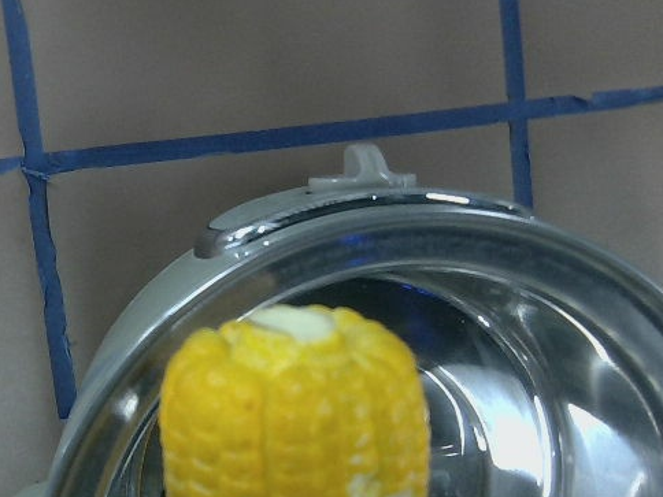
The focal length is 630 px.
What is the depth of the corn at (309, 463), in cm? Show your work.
True size ≈ 5.5 cm
Edges: (163, 463), (428, 463)
Size in pixels = 428 − 163 = 265 px
Depth = focal length × true size / size in pixels = 630 × 5.5 / 265 = 13.1 cm
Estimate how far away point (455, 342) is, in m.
0.278
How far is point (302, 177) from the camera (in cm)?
31.3
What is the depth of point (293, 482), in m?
0.122
